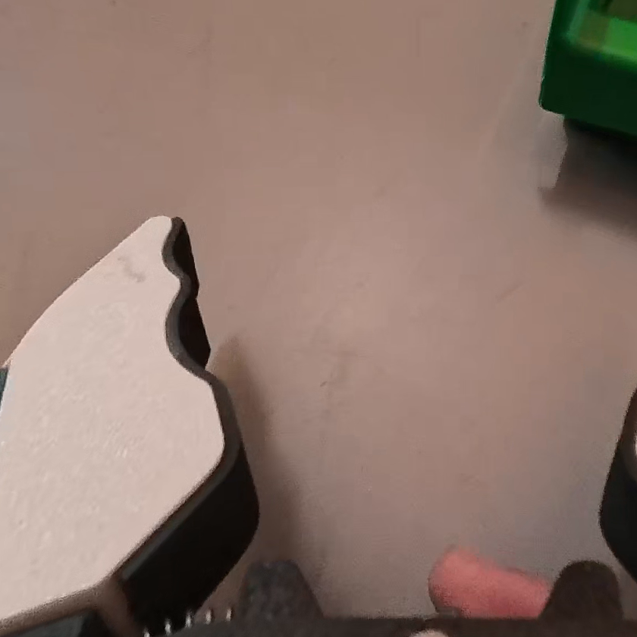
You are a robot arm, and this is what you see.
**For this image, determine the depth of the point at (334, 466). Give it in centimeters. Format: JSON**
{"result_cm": 16.2}

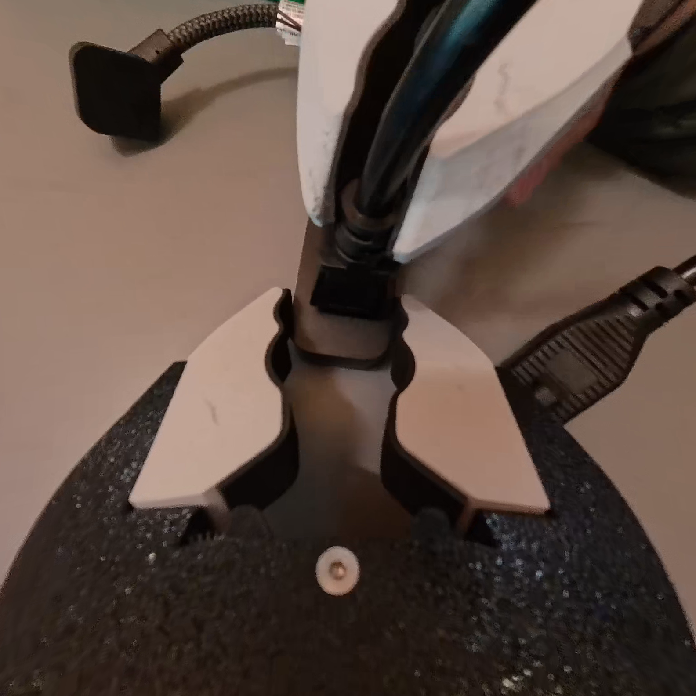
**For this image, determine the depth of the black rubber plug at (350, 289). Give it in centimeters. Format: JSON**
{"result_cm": 11.5}

